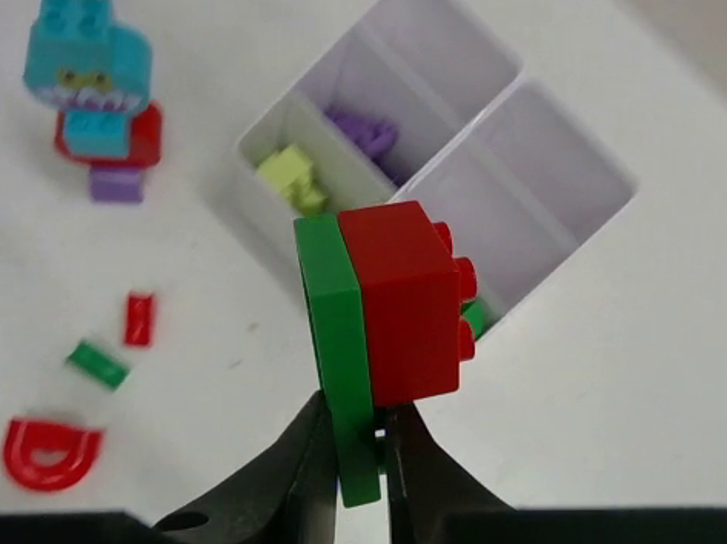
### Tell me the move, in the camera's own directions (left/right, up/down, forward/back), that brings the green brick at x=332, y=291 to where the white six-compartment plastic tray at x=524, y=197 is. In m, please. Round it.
0.09 to the right, 0.07 up, 0.24 forward

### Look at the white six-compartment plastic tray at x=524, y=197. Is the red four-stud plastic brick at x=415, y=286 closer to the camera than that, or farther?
closer

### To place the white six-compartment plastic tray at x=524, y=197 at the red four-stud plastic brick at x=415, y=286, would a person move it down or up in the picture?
down

